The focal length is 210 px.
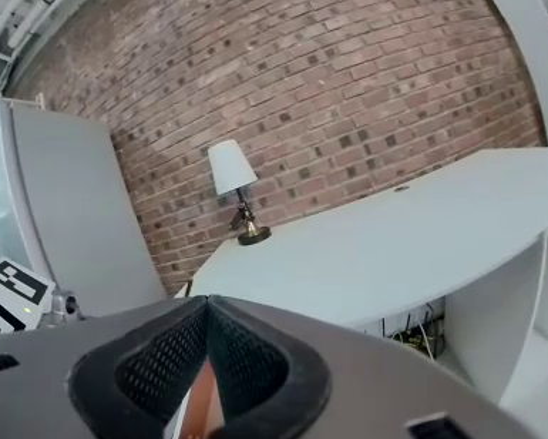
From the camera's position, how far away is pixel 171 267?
1033 mm

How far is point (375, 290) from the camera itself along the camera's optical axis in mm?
363

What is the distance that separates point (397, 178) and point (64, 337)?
1040mm

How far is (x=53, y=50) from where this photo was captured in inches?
27.62

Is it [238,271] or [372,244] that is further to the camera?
[238,271]

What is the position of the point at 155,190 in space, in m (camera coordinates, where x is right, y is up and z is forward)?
(-0.575, 0.136, 0.933)

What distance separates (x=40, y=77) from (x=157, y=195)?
4.879 ft

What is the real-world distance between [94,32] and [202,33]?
813 millimetres

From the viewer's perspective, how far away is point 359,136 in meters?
0.847

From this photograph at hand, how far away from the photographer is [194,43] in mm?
750

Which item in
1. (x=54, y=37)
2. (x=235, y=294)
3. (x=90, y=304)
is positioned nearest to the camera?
(x=235, y=294)

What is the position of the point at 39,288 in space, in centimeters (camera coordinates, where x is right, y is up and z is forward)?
(-19.5, -7.2, 11.3)

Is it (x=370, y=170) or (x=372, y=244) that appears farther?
(x=370, y=170)

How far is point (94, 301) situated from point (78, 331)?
79.5 cm

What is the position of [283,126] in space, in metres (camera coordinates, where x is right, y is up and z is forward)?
(0.055, 0.379, 0.847)

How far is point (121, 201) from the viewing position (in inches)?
31.99

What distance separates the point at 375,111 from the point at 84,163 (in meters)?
1.225

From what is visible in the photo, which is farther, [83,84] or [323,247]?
[83,84]

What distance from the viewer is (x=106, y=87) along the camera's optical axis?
0.797 meters

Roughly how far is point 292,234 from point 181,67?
89.5 centimetres

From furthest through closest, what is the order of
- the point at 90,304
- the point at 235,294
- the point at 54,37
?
the point at 54,37, the point at 90,304, the point at 235,294

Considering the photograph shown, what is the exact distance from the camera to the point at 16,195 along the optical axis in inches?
12.87

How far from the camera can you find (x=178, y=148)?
0.880 m
